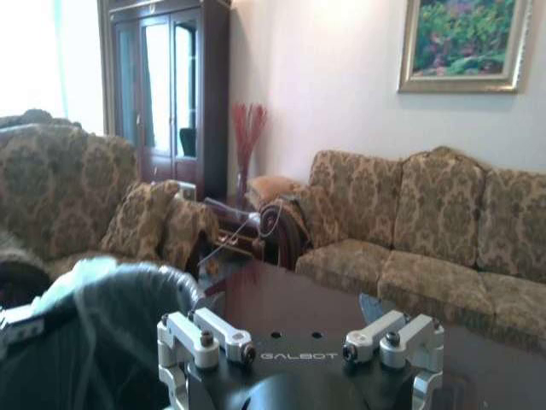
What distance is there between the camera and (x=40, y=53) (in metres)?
2.951

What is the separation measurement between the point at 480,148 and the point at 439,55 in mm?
624

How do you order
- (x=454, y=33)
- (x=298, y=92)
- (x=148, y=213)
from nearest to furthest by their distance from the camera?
(x=148, y=213)
(x=454, y=33)
(x=298, y=92)

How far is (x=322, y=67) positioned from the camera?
263.1 cm

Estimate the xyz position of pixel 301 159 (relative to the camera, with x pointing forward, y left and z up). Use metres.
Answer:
(2.818, -0.267, 0.385)

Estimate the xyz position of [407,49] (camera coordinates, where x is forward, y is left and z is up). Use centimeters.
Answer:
(226.3, -108.4, 98.8)

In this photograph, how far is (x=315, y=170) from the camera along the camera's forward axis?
242.5 cm

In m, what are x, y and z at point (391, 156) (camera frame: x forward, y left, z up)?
(2.421, -1.014, 0.349)

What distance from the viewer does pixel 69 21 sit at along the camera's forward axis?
3.146 metres

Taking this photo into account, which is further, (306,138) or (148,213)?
(306,138)

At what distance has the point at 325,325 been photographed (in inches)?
42.89

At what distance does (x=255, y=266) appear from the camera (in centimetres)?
149.9

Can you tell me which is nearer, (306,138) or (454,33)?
(454,33)

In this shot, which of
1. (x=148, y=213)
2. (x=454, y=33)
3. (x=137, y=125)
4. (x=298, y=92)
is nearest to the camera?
(x=148, y=213)

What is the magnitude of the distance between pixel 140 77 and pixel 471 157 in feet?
11.320

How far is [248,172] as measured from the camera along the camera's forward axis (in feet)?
10.246

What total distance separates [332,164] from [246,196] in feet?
2.900

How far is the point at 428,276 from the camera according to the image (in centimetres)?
162.6

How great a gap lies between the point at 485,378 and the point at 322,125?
2.089 m

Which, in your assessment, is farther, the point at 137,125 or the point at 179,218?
the point at 137,125

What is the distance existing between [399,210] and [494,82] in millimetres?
973

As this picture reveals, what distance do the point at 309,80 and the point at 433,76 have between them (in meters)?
1.070

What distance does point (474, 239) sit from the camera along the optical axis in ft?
6.221
